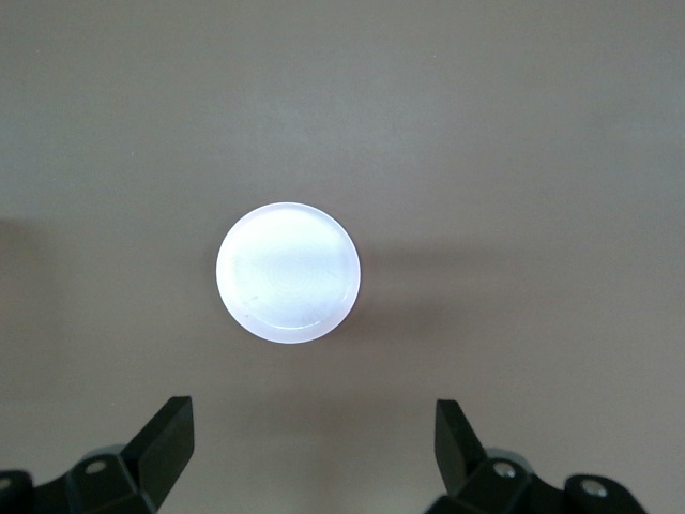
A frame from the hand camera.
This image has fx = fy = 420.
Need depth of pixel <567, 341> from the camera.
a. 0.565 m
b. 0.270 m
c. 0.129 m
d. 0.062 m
a. 0.565 m
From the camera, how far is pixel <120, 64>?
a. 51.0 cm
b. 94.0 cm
a. 51.0 cm
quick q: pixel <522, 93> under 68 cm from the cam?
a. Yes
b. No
a. Yes
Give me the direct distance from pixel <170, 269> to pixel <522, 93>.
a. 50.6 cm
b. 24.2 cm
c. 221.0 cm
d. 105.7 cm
a. 50.6 cm
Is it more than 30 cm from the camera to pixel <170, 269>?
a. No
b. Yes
b. Yes
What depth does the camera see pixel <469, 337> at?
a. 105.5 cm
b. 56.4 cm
b. 56.4 cm
